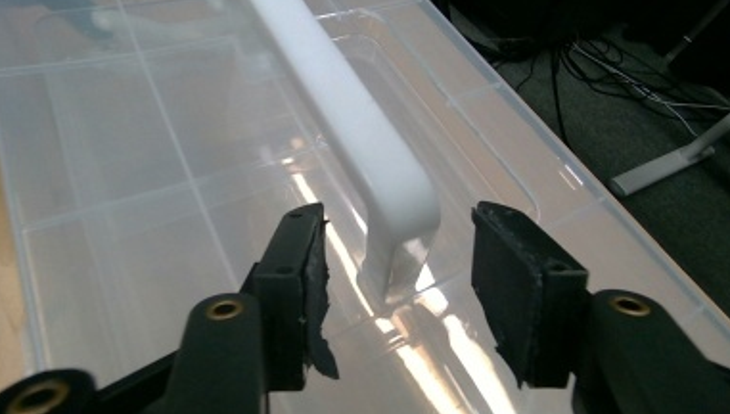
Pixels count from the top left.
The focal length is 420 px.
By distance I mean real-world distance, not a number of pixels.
Measure pixel column 663, row 104 to pixel column 675, row 209, straight line.
0.50 m
Need to know the nearer one: pixel column 663, row 104 or pixel column 652, row 190.
pixel column 652, row 190
Checking: how far is pixel column 707, row 184 from my camera right now?
1.40 m
Can you tell how far pixel column 686, row 184 is from the camera?
1.38 m
Compute the norm of the vector from pixel column 579, row 131 to pixel column 652, row 190.
0.30 m
Measure the straight-line distance from pixel column 638, row 121 to pixel column 707, row 184.
0.31 m
Estimate the camera's range to pixel column 579, row 131.
1.43 m
